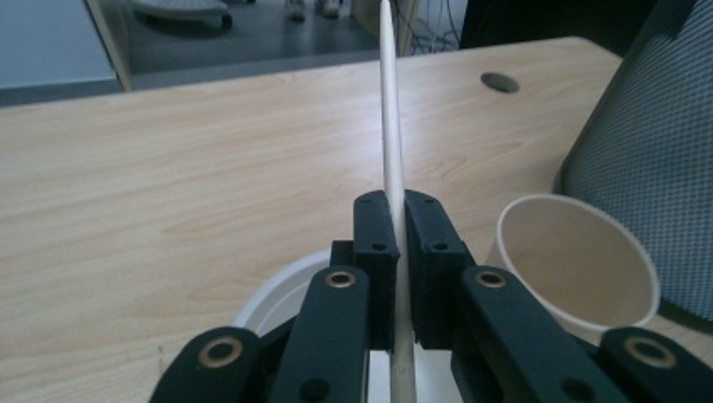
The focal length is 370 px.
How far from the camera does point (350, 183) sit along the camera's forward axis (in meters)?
0.303

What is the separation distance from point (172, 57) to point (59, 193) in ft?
4.990

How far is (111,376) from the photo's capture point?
7.42 inches

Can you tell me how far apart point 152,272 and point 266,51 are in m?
1.632

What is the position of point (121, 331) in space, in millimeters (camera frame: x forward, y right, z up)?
(204, -133, -73)

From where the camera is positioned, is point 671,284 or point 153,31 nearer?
point 671,284

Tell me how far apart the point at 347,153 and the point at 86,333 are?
8.79 inches

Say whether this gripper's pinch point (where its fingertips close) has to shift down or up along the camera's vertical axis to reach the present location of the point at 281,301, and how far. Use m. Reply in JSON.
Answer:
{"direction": "down", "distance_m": 0.043}

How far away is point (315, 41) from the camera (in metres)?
1.786

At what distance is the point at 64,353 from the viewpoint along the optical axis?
0.635 ft

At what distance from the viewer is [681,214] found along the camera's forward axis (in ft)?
0.711

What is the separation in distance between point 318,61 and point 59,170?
1.506 meters

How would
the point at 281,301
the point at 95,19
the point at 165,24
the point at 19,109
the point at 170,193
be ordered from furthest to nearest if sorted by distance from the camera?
the point at 165,24
the point at 95,19
the point at 19,109
the point at 170,193
the point at 281,301

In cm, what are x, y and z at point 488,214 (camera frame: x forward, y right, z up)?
(29.9, 10.8, -1.0)

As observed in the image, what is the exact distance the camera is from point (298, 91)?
38.8 cm

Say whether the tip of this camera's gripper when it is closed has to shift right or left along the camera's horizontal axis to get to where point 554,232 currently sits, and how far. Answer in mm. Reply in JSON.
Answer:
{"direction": "right", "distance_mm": 102}

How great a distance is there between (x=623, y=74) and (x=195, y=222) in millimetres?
316

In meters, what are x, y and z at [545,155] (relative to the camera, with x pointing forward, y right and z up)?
(0.362, 0.188, 0.046)

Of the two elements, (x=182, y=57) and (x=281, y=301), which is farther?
(x=182, y=57)

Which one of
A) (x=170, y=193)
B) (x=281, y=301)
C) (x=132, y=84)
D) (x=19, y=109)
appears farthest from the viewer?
(x=132, y=84)

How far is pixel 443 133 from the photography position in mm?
367

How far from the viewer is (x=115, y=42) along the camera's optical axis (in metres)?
1.260

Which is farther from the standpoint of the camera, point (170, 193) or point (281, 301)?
point (170, 193)

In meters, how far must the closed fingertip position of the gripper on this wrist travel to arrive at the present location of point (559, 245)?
0.144

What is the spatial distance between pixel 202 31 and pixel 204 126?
5.530ft

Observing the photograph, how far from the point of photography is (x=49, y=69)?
1197mm

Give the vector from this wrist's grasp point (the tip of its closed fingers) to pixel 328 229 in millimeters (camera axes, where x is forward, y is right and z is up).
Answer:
(156, -31, -13)
